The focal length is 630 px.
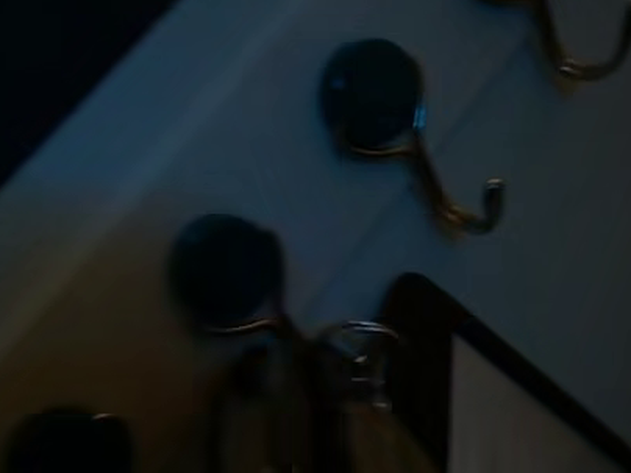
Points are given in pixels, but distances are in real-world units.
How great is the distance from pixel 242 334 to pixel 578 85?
3.98 inches

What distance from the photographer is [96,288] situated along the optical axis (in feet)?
0.34

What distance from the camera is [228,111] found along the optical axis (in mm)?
114

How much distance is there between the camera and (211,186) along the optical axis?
11.3cm

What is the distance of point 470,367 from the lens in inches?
5.21

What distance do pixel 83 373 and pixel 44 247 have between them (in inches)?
0.89

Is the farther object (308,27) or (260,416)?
(308,27)

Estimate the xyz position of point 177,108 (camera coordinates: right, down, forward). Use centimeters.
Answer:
(-2.5, -2.3, 11.0)

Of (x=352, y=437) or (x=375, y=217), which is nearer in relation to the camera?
(x=352, y=437)

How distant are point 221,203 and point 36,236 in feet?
0.11

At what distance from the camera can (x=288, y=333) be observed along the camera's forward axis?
11.9cm

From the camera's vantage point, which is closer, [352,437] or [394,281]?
[352,437]

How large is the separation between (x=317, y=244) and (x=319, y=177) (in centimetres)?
1.3

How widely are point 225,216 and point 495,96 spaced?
6.8 centimetres

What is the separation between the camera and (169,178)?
110 millimetres

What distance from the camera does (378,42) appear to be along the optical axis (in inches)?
4.86

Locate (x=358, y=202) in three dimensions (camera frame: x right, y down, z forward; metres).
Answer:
(0.008, -0.007, 0.127)

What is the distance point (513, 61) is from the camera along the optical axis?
14.5 centimetres

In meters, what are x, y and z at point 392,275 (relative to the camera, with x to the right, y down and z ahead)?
(0.016, 0.008, 0.131)

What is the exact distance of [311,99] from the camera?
122mm
